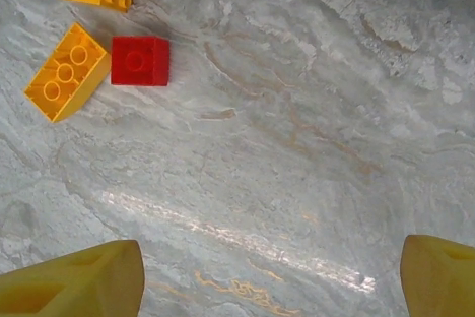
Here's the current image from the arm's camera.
The approach-axis offset between the TCP and the square red brick at <139, 58> is 177 mm.
To be level with the glossy yellow brick at <78, 65>, the gripper must still advance 183 mm.
In this image, the square red brick at <139, 58> sits on the gripper's left.
Seen from the wrist camera, the glossy yellow brick at <78, 65> is offset from the fingertips by 128 mm left.
